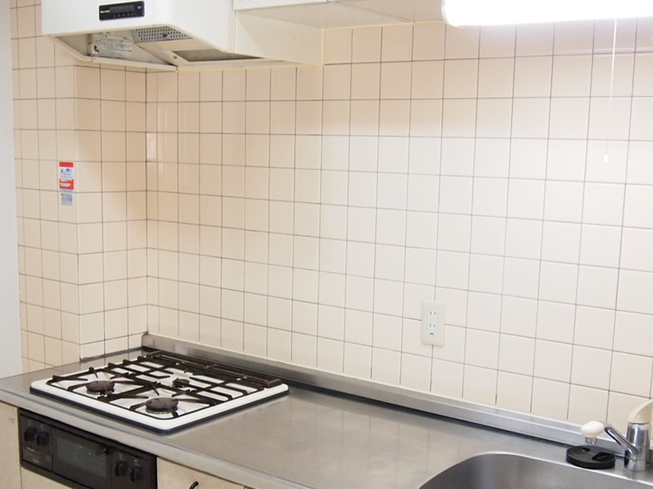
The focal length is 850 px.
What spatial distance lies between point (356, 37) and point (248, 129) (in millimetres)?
498

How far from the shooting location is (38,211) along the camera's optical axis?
120 inches

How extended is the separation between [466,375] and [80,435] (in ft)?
3.64

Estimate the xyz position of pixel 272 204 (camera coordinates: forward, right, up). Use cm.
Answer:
(275, -17, 13)

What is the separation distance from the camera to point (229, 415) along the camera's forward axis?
2400mm

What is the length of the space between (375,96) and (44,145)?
1.24m

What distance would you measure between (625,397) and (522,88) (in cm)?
83

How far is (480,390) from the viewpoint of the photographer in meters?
2.34

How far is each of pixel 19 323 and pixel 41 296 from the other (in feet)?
0.63

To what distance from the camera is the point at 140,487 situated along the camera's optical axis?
7.47 ft

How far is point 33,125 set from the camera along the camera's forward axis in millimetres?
3047

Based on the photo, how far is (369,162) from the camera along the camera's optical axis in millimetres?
2515

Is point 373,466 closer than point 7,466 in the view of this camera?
Yes

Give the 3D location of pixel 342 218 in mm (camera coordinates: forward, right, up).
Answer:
(2589, 48, 77)

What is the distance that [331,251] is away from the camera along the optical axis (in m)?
2.62

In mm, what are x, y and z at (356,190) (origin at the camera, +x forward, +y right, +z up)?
(2549, 90, 160)

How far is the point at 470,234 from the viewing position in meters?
2.33

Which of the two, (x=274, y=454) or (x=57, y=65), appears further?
(x=57, y=65)

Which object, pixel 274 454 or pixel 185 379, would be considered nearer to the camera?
pixel 274 454

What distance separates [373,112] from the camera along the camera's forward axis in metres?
2.49

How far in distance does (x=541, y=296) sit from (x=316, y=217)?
30.1 inches
